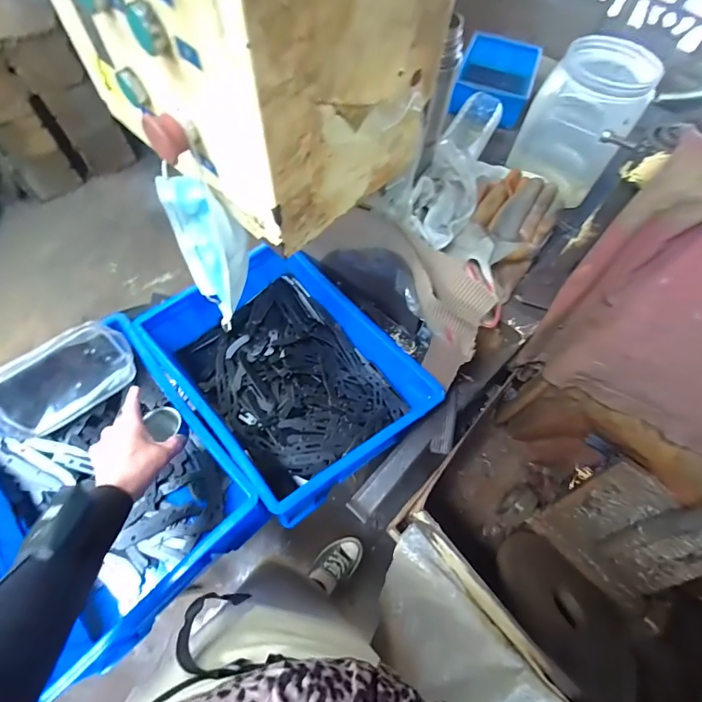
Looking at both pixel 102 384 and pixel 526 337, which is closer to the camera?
pixel 526 337

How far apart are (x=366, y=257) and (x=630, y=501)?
1.525 ft

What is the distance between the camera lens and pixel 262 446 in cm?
65.0

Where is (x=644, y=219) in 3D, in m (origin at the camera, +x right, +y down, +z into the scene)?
(0.284, -0.127, 0.388)

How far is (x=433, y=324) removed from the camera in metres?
0.526

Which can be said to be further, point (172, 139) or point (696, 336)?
point (696, 336)

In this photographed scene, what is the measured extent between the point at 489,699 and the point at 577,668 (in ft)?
0.393

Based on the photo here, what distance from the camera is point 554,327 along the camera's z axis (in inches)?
20.06

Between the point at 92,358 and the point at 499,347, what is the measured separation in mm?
613

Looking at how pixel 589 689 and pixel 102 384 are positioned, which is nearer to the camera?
pixel 589 689

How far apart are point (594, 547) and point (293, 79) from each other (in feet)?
2.065

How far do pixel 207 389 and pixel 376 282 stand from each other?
35.2 centimetres

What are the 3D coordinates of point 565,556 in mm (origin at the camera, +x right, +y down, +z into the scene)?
(304, 292, 569)

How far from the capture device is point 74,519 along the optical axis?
0.376 meters

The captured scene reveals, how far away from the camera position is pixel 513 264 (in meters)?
0.515

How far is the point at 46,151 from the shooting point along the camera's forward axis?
5.152ft

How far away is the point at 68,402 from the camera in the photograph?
0.615 meters

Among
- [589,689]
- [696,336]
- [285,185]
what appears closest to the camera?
[285,185]

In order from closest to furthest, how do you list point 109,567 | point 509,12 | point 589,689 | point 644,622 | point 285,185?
point 285,185 < point 589,689 < point 644,622 < point 109,567 < point 509,12

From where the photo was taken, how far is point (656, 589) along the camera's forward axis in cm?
50.7

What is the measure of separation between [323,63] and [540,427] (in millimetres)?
534

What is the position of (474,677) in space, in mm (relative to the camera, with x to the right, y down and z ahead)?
(159, 420, 515)

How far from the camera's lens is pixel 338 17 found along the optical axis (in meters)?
0.242
